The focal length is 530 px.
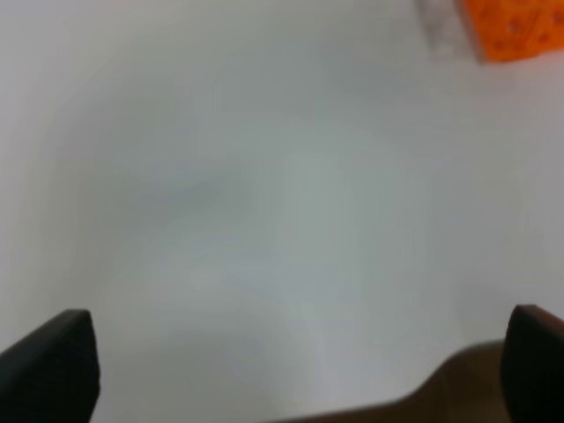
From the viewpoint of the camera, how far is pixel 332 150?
421mm

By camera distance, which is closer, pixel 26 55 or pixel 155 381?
pixel 155 381

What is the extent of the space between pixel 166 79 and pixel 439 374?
1.034ft

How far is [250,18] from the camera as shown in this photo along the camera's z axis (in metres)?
0.488

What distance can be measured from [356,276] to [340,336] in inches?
1.73

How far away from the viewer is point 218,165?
416 millimetres

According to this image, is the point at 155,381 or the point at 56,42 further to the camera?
the point at 56,42

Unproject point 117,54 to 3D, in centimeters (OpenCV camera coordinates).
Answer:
(-14.7, -14.0, 46.9)

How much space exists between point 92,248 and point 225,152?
0.122 metres

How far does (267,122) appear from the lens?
1.424ft

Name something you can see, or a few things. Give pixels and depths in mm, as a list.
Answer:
- rack [513,31]: 446 mm

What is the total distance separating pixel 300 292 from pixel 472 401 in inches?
4.99

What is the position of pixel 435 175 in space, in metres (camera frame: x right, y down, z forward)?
(0.114, -0.030, 0.410)

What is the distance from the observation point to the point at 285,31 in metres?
0.480

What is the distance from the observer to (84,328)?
118mm

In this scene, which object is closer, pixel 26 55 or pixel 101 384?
pixel 101 384

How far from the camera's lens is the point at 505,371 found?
0.124m

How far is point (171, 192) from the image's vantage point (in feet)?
1.327
